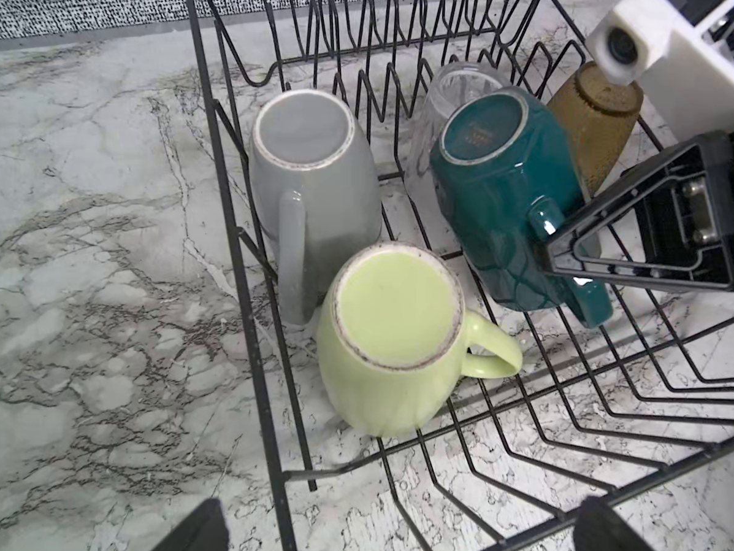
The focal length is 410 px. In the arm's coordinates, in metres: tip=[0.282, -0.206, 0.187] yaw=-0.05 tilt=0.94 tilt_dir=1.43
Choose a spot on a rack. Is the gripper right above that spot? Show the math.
Rack: pixel (614, 412)
Spot straight below the gripper: (360, 512)
Offset right in the image ≈ 0.179 m
Offset up in the image ≈ 0.059 m
Image right, in the arm's axes = (cos(yaw), sin(yaw)) = (cos(-0.05), sin(-0.05)) = (0.999, -0.050)
Image up, in the arm's axes = (-sin(yaw), cos(yaw)) = (0.050, 0.999)
Move = offset right × image right + offset up × image up = 0.179 × (0.999, -0.050) + 0.059 × (0.050, 0.999) = (0.182, 0.050) m
New position = tip + move = (0.282, -0.206) + (0.182, 0.050) = (0.464, -0.156) m
Length of the move = √(0.182² + 0.050²) = 0.189 m
Lined up (within 0.02 m)? 0.189 ≥ 0.02, so no
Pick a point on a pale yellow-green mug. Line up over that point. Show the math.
Pale yellow-green mug: pixel (398, 326)
Spot straight below the gripper: (360, 512)
Offset right in the image ≈ 0.009 m
Offset up in the image ≈ 0.066 m
Image right, in the arm's axes = (cos(yaw), sin(yaw)) = (cos(-0.05), sin(-0.05)) = (0.999, -0.050)
Image up, in the arm's axes = (-sin(yaw), cos(yaw)) = (0.050, 0.999)
Move = offset right × image right + offset up × image up = 0.009 × (0.999, -0.050) + 0.066 × (0.050, 0.999) = (0.012, 0.065) m
New position = tip + move = (0.282, -0.206) + (0.012, 0.065) = (0.294, -0.141) m
Length of the move = √(0.012² + 0.065²) = 0.066 m
Lined up before the move (within 0.02 m)? 0.066 ≥ 0.02, so no
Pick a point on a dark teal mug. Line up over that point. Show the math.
Dark teal mug: pixel (508, 188)
Spot straight below the gripper: (360, 512)
Offset right in the image ≈ 0.060 m
Offset up in the image ≈ 0.127 m
Image right, in the arm's axes = (cos(yaw), sin(yaw)) = (cos(-0.05), sin(-0.05)) = (0.999, -0.050)
Image up, in the arm's axes = (-sin(yaw), cos(yaw)) = (0.050, 0.999)
Move = offset right × image right + offset up × image up = 0.060 × (0.999, -0.050) + 0.127 × (0.050, 0.999) = (0.066, 0.124) m
New position = tip + move = (0.282, -0.206) + (0.066, 0.124) = (0.348, -0.082) m
Length of the move = √(0.066² + 0.124²) = 0.140 m
Lined up before the move (within 0.02 m)? 0.140 ≥ 0.02, so no
